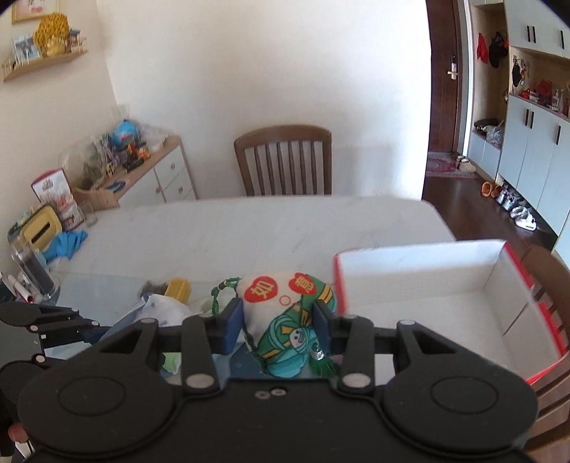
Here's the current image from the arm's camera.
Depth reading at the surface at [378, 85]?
It's 39.9 in away.
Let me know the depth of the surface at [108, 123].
I'd estimate 44.0 in.
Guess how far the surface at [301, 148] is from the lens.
47.7 in, roughly.
